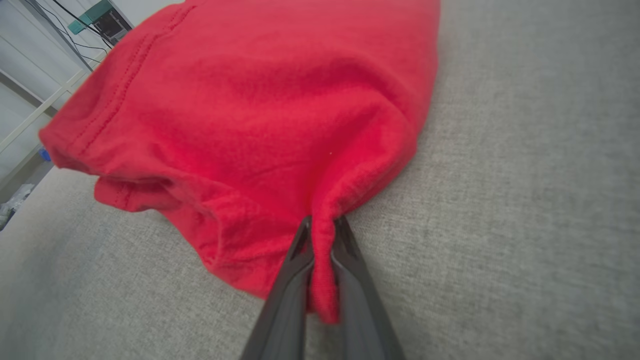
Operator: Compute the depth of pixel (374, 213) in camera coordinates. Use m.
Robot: I'd say 0.111 metres.
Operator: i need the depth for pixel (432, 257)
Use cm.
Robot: It's roughly 9.1 centimetres from the lens.
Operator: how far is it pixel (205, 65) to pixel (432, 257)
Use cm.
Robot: 12.9 centimetres
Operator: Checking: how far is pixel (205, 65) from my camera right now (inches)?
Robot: The depth is 4.5 inches.
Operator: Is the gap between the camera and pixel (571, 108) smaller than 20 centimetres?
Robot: yes
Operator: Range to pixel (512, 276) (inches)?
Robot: It's about 3.1 inches away.
